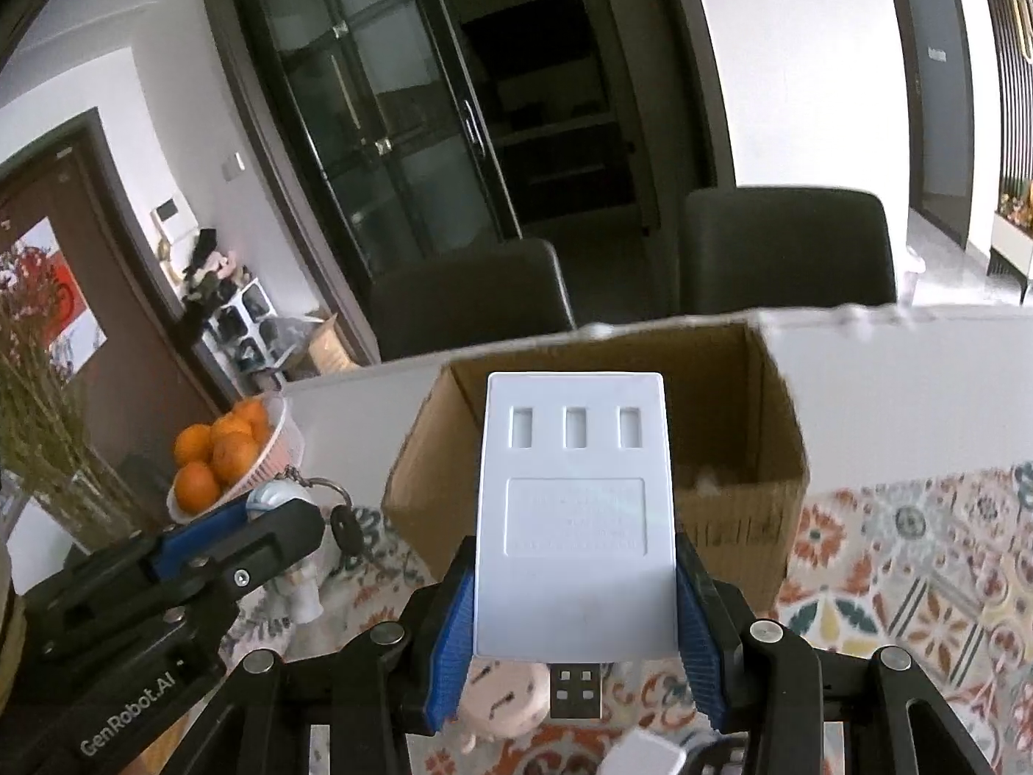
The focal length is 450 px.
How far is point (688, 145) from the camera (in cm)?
124.4
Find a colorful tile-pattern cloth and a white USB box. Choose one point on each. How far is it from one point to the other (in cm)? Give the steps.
Colorful tile-pattern cloth: at (948, 545), depth: about 26.6 cm
White USB box: at (576, 559), depth: about 10.1 cm
Offset across the image: about 31.1 cm
Depth offset = 26.6 - 10.1 = 16.5 cm
Straight-line distance = sqrt(offset across the image^2 + depth offset^2) = sqrt(31.1^2 + 16.5^2) = 35.2 cm
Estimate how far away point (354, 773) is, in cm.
4.2
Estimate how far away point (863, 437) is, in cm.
36.8
